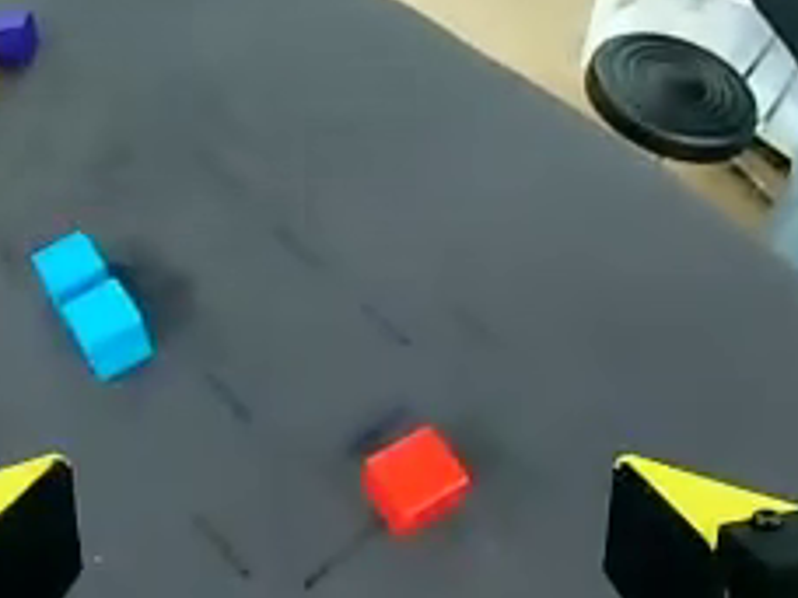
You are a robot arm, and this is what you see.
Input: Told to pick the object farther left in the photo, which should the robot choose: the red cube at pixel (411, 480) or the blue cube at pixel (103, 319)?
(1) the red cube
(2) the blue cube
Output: 2
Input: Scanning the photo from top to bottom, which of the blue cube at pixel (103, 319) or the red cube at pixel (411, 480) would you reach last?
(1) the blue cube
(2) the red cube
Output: 2
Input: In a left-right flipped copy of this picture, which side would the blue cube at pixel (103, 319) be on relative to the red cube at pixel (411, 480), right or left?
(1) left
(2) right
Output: 2
